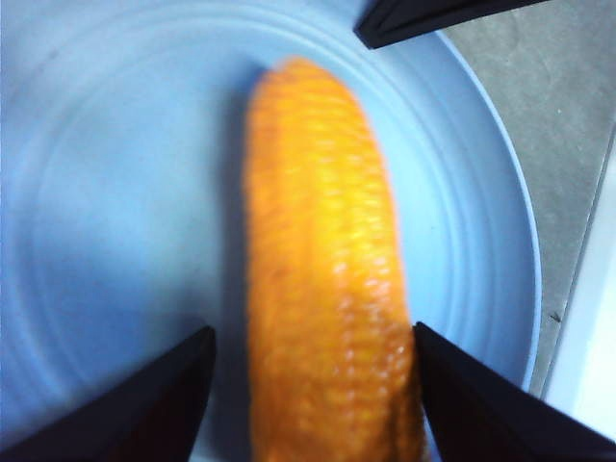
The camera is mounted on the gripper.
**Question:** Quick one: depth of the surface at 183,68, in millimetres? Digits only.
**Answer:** 148

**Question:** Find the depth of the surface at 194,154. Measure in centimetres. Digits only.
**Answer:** 14.8

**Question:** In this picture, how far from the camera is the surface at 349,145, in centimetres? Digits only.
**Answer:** 12.6

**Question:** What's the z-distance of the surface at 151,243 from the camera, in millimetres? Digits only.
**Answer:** 137

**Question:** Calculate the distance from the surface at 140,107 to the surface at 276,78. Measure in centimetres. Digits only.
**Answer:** 4.5

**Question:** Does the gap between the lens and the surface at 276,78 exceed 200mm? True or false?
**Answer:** False.

